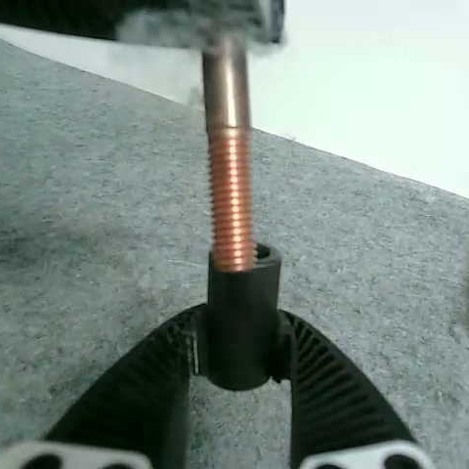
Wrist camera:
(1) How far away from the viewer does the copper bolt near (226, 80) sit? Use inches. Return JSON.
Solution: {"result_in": 3.6}
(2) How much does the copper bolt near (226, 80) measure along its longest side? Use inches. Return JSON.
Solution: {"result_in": 1.9}
